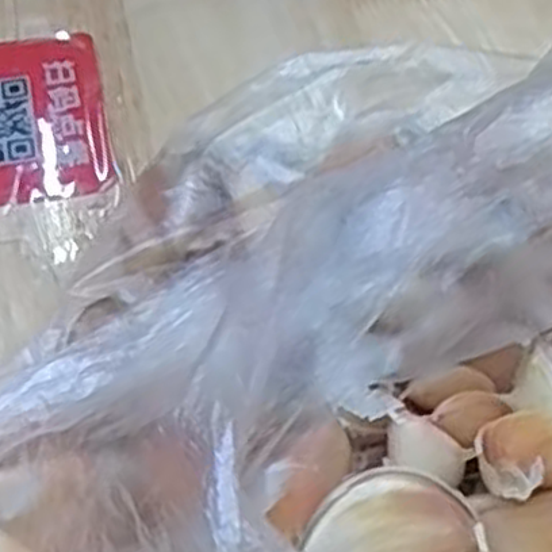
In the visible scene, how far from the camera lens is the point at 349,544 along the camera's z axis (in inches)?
7.88

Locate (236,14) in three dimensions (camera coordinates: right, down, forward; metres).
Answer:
(-0.014, -0.093, 0.342)

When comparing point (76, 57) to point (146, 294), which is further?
point (76, 57)

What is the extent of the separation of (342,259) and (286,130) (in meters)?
0.038

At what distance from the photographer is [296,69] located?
25.3cm

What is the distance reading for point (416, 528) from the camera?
0.657 feet

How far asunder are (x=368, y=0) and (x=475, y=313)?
0.150m

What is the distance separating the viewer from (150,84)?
326 millimetres

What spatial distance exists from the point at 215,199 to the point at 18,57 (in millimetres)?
119

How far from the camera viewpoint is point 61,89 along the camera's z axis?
0.321m

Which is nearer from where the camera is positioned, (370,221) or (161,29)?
(370,221)

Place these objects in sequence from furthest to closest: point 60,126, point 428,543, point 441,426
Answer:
point 60,126 → point 441,426 → point 428,543

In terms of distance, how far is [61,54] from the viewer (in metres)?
0.324

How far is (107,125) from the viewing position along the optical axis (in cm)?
31.4

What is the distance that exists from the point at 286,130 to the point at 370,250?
39mm

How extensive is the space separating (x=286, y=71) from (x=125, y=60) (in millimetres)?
96

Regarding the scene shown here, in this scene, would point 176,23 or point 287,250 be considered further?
point 176,23

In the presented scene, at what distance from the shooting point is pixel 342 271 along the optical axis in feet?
0.784

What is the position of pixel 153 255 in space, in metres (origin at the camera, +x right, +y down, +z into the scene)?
(-0.031, -0.005, 0.243)

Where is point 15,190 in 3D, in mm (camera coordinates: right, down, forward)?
(-81, -27, 296)

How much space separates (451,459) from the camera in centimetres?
21.7

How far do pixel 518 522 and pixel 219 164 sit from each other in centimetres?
11.2

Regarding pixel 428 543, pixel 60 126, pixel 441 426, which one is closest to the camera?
pixel 428 543
